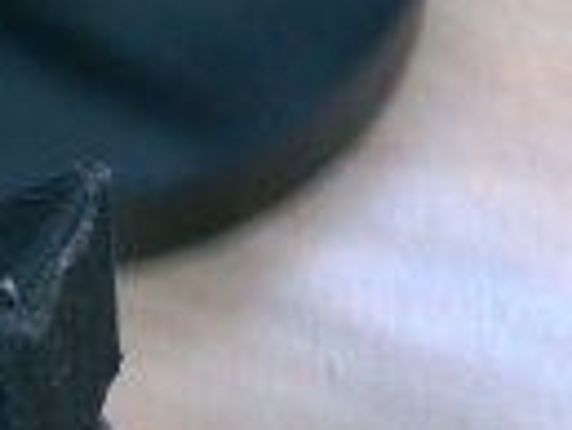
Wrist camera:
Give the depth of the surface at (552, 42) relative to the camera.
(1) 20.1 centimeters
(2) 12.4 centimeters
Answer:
(1)
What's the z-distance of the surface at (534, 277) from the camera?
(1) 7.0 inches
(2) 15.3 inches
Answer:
(1)
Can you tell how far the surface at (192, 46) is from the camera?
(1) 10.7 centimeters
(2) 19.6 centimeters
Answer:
(2)
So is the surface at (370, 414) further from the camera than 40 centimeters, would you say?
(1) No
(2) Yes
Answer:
(1)
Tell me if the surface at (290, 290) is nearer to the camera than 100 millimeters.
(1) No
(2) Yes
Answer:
(1)
